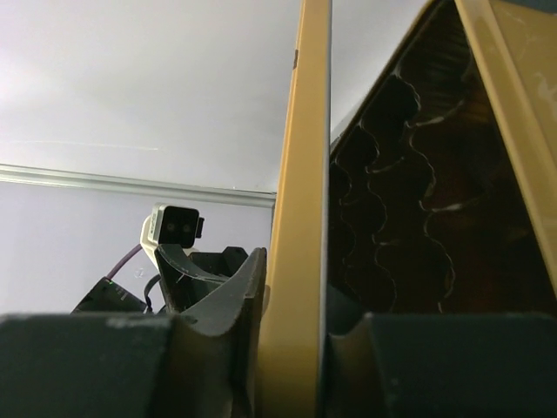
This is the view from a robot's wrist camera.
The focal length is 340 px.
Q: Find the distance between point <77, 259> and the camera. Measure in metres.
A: 0.729
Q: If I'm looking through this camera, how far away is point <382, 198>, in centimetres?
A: 20.6
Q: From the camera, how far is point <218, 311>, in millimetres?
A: 81
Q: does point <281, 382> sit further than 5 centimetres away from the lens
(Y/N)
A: Y
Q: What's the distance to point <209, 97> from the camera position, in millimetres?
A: 410
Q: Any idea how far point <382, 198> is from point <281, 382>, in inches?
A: 6.3
